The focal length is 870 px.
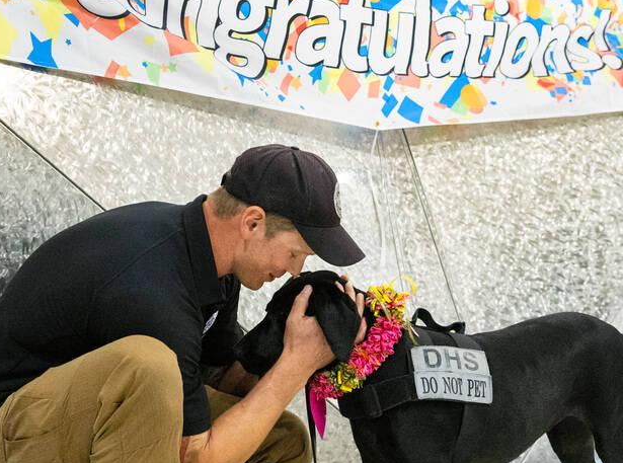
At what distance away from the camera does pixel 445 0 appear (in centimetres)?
263

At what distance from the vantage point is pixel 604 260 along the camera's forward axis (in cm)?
308

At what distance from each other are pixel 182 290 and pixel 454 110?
56.1 inches

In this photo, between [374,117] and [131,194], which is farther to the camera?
[374,117]

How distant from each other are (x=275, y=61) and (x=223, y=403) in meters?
0.95

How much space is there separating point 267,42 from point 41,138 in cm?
65

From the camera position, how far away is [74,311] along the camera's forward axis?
150 centimetres

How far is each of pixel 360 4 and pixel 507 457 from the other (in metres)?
1.32

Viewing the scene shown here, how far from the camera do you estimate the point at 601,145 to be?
3090 millimetres

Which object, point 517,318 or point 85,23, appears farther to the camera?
point 517,318

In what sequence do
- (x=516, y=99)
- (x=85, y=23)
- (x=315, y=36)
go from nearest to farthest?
(x=85, y=23) → (x=315, y=36) → (x=516, y=99)

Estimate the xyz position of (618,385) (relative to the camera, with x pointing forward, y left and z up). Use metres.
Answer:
(1.87, -0.67, -0.33)

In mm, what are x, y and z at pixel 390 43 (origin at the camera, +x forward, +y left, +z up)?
(2522, -226, 537)

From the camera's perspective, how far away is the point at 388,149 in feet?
8.61

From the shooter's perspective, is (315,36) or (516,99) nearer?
(315,36)

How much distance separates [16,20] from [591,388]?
148 centimetres

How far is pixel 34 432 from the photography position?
4.63 ft

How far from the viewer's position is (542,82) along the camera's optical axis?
2889 millimetres

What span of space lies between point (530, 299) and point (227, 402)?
4.68 feet

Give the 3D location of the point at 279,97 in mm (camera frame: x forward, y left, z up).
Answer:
(2314, 86, 352)

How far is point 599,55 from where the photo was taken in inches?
119

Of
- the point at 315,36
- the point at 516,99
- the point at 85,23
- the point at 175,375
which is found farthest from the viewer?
the point at 516,99

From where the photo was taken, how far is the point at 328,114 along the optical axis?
7.91ft
